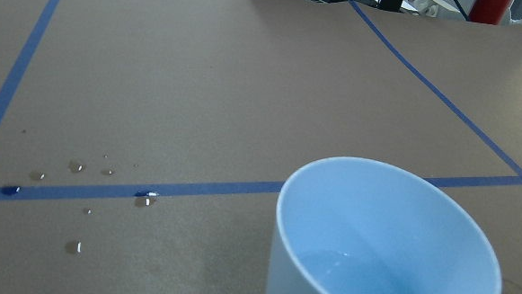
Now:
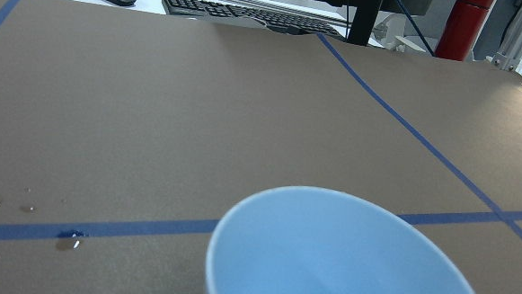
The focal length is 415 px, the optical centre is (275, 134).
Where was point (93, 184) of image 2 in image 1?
[158, 151]
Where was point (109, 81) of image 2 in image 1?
[159, 56]
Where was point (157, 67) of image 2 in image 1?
[200, 42]
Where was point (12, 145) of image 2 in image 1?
[85, 117]
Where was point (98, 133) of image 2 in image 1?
[156, 105]
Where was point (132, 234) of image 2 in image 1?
[195, 193]
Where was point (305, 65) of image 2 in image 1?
[339, 34]
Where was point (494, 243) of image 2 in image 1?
[517, 204]
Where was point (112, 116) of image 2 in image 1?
[166, 89]
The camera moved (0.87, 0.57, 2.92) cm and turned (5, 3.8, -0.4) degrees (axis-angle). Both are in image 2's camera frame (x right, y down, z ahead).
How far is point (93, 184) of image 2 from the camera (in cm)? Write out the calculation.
In image 1: (158, 151)
Lens distortion: small
Without the rotation = (158, 151) rotated by (-5, -3.8, 0.4) degrees = (126, 187)
Disparity in x = 126 − 93 = 33 px
Pixels from centre = 126 − 275 = -149 px
Depth = (focal length × move right − pixels from centre × move ahead) / disparity = (415 × 0.87 − (-149) × 2.92) / 33 = (361.05 − (-435.08)) / 33 = 796.13 / 33 = 24.1 cm
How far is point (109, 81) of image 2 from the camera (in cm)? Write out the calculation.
In image 1: (159, 56)
Lens distortion: small
Without the rotation = (159, 56) rotated by (-5, -3.8, 0.4) degrees = (131, 91)
Disparity in x = 131 − 109 = 22 px
Pixels from centre = 131 − 275 = -144 px
Depth = (focal length × move right − pixels from centre × move ahead) / disparity = (415 × 0.87 − (-144) × 2.92) / 22 = (361.05 − (-420.48)) / 22 = 781.53 / 22 = 35.5 cm
